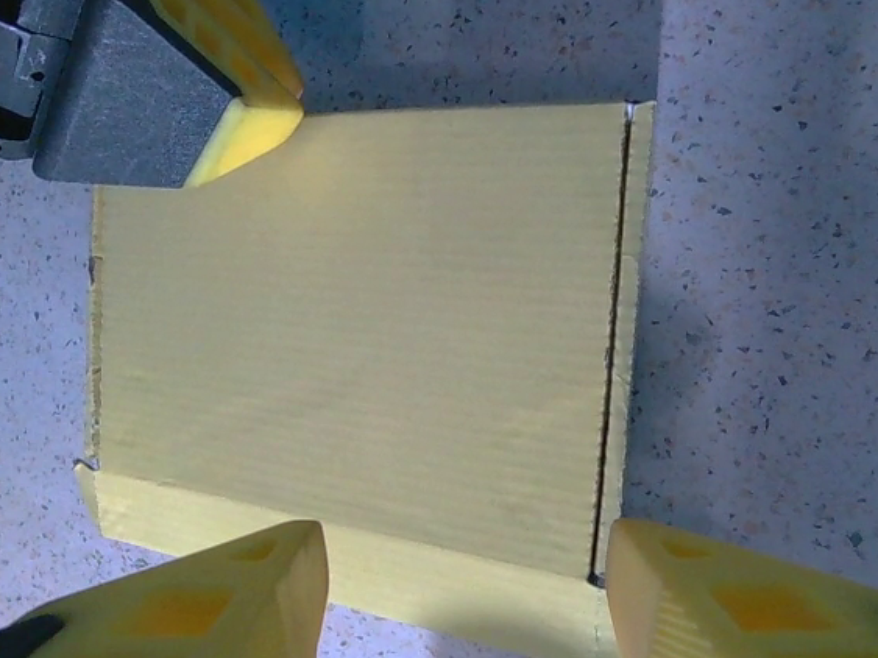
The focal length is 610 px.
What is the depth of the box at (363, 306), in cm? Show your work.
Real span: about 15.9 cm
Opposite edges: (344, 604), (376, 111)
Span in the image = sqrt((376 - 344)^2 + (604 - 111)^2) = 494 px
Depth = focal length * real span / span in the image = 610 * 15.9 / 494 = 19.6 cm
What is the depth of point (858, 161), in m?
0.169
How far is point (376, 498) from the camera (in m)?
0.189
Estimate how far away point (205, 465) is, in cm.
21.6
